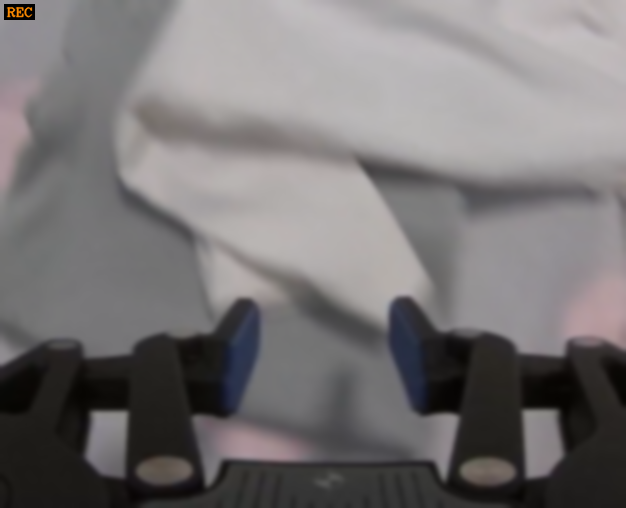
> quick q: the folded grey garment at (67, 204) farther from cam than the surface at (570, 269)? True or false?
false
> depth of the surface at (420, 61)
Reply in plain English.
Its depth is about 10.7 inches.
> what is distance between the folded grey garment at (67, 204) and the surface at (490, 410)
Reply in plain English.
Around 8.0 inches.
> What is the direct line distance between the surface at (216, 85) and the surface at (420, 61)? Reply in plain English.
Roughly 4.3 inches.
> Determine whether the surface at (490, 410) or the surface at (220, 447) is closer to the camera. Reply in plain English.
That would be the surface at (490, 410).
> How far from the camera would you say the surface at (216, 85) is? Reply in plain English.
That's 9.5 inches.
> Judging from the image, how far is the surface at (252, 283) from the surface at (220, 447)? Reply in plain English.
Roughly 2.7 inches in a straight line.
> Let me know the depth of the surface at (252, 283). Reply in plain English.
About 8.8 inches from the camera.
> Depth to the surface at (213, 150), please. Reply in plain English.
Somewhere near 9.1 inches.
